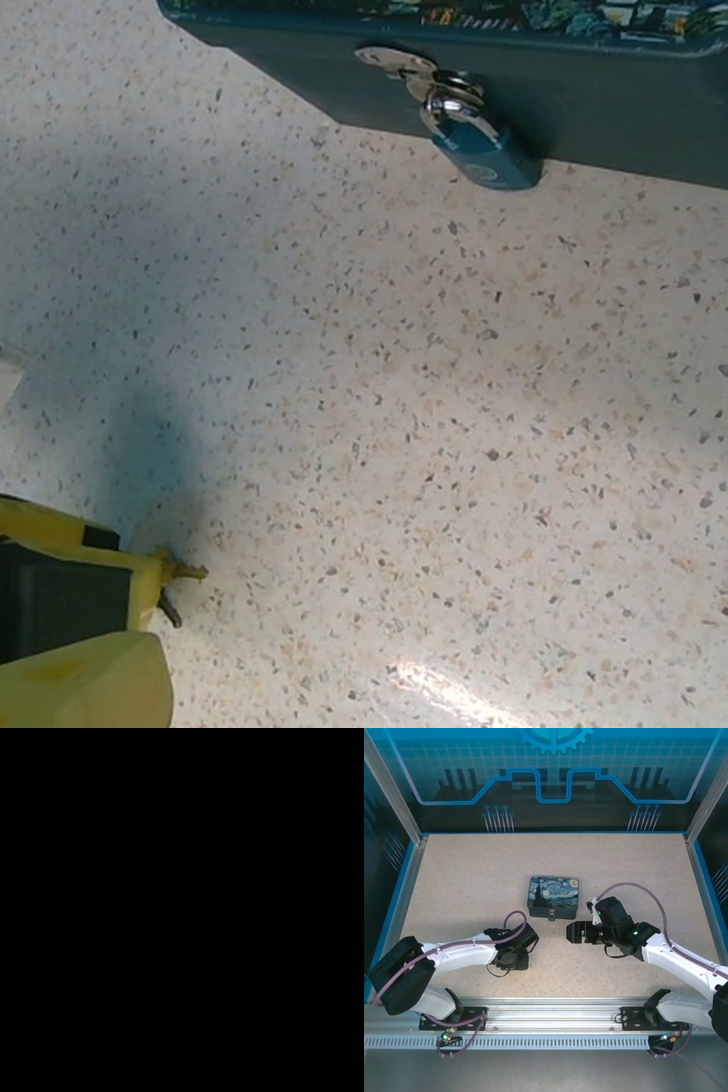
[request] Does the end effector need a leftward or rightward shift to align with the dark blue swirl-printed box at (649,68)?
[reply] right
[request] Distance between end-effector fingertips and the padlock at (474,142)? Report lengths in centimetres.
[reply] 15.3 centimeters
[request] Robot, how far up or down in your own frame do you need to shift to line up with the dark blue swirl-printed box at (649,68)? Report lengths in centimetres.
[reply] 6.6 centimeters up
